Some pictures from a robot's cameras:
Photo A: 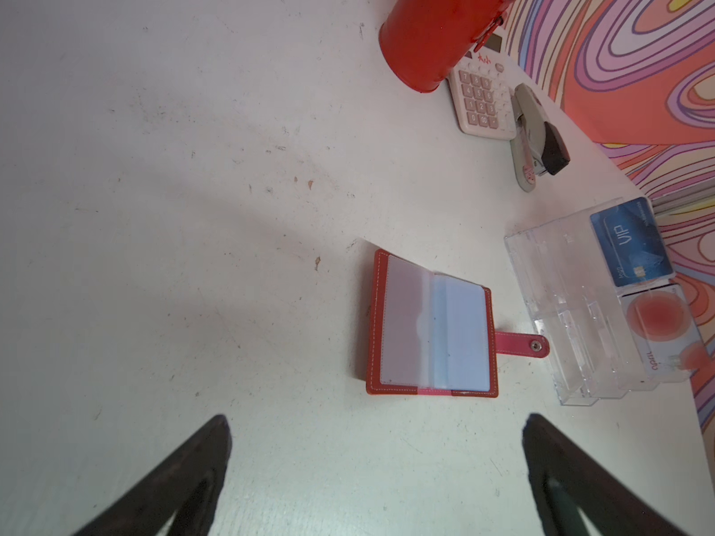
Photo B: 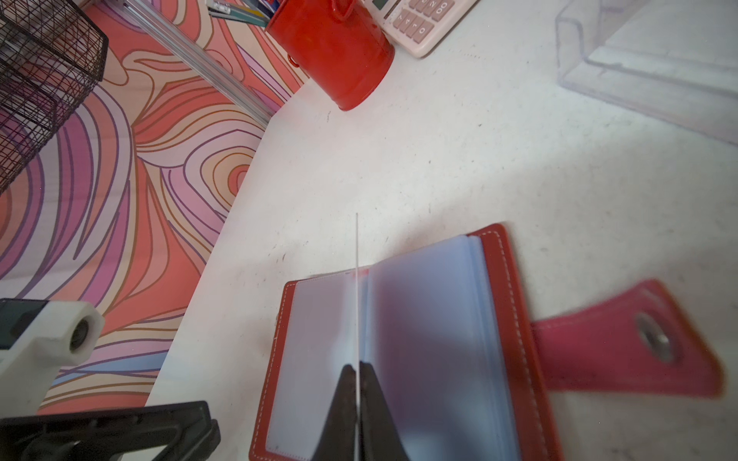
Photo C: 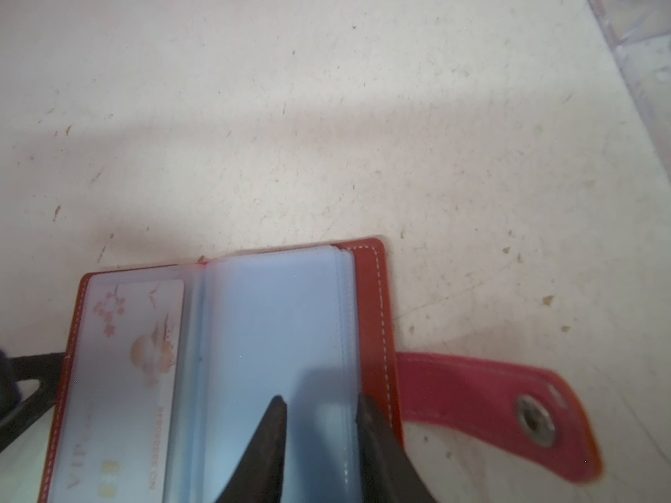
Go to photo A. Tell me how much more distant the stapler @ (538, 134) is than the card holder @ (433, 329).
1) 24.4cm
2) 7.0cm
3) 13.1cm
3) 13.1cm
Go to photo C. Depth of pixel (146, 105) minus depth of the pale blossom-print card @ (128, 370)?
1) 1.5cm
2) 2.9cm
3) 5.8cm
3) 5.8cm
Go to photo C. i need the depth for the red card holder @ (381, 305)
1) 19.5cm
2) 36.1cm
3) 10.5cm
3) 10.5cm
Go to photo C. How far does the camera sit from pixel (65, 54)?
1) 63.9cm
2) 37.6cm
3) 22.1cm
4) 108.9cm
3) 22.1cm
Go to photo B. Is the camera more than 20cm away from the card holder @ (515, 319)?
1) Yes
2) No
2) No
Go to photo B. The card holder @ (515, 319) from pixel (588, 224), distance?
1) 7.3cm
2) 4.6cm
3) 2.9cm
2) 4.6cm
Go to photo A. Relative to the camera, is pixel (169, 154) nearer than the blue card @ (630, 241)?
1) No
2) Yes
2) Yes
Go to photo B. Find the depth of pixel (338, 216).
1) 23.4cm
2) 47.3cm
1) 23.4cm
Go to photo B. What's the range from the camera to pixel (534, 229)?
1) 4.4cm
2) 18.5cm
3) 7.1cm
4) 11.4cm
4) 11.4cm
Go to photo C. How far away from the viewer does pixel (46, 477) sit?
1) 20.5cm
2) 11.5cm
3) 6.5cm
2) 11.5cm
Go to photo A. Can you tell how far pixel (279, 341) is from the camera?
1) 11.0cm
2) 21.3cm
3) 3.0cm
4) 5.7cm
2) 21.3cm
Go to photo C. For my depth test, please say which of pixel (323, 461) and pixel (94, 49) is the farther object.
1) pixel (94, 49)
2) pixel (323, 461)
1) pixel (94, 49)
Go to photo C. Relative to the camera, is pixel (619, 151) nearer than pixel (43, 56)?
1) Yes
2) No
1) Yes
